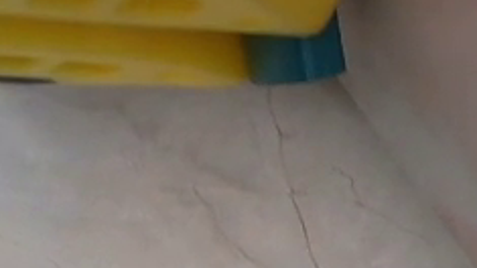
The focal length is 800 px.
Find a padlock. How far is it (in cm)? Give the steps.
Location: (297, 57)
Edge pixels: (253, 63), (340, 46)
Span in the image = √((340 − 253)² + (63 − 46)²) = 89 px
Actual span ≈ 1.3 cm
Depth = focal length × actual span / span in the image = 800 × 1.3 / 89 = 11.7 cm
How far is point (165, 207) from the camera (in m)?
0.17
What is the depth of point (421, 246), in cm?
15.6
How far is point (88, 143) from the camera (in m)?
0.19
